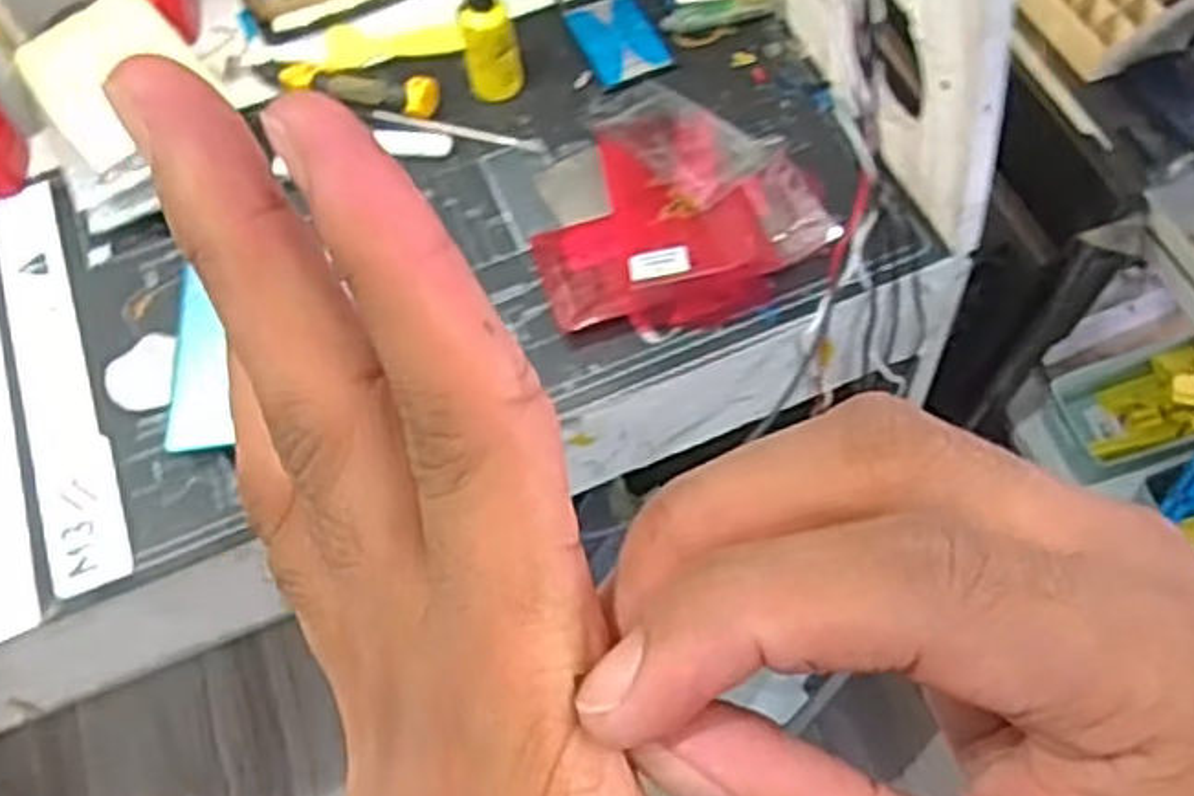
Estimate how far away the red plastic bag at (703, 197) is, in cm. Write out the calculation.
Endpoints: (531, 239), (837, 239)
Actual size ≈ 20.6 cm
Size in pixels = 837 - 531 = 306 px
Focal length ≈ 1130 px
Distance from the camera = focal length * actual size / size in pixels = 1130 * 20.6 / 306 = 76.1 cm
